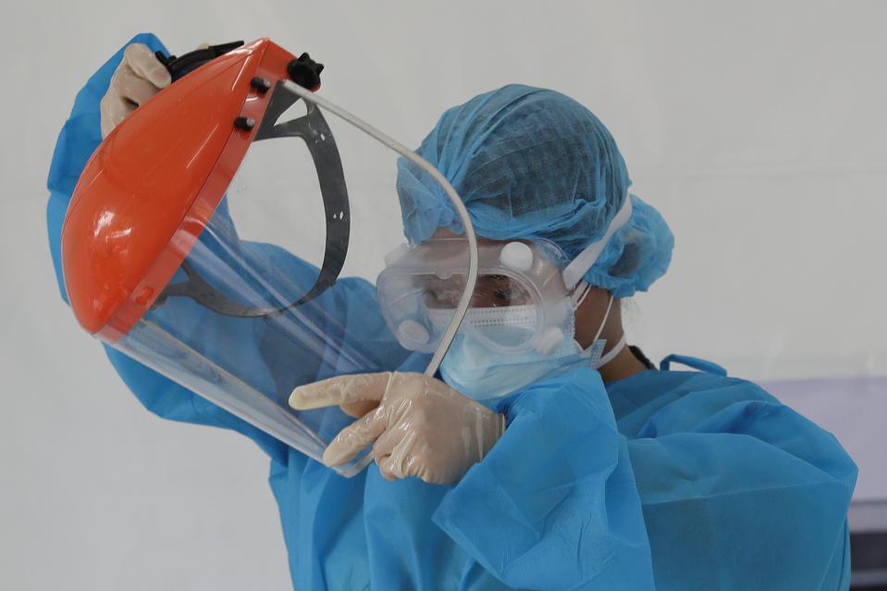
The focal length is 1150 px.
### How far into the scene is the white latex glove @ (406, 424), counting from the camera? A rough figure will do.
820 millimetres or so.

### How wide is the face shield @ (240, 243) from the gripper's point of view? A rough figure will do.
I'd put it at 282 millimetres.

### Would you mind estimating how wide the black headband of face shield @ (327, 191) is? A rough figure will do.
Around 178 millimetres across.

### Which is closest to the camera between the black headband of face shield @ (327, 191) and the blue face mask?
That would be the black headband of face shield.

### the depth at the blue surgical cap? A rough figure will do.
The camera is 1002 millimetres from the blue surgical cap.

